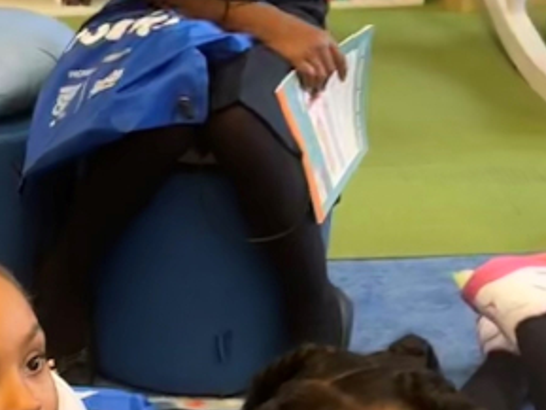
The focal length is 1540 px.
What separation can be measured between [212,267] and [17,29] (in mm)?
461

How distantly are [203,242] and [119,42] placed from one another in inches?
10.3

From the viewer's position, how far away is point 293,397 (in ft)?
3.62

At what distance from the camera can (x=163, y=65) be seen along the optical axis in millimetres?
1810

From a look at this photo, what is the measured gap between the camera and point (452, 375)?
2021mm

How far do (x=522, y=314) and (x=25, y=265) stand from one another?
25.5 inches

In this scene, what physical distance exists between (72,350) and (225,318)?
20cm

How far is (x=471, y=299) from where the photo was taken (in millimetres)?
1907

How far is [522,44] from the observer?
3096mm

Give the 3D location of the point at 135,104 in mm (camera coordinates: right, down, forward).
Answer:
(-159, -116, 1786)

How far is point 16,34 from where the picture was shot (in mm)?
2071

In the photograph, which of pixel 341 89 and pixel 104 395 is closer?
pixel 104 395

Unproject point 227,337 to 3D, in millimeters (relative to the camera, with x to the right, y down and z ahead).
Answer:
(-56, 165, 1931)

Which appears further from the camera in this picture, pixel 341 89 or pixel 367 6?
pixel 367 6

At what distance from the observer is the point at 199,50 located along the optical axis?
1.83 meters

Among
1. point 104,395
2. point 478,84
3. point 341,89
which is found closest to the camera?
point 104,395

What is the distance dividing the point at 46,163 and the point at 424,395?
0.86 metres

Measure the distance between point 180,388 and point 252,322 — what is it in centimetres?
13

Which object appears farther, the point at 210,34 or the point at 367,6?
the point at 367,6

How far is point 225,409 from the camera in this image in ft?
6.35

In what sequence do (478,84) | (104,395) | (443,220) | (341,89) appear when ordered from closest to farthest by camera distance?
1. (104,395)
2. (341,89)
3. (443,220)
4. (478,84)

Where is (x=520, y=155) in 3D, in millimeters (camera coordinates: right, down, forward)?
(431, -85, 2767)

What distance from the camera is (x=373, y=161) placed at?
2.73 meters
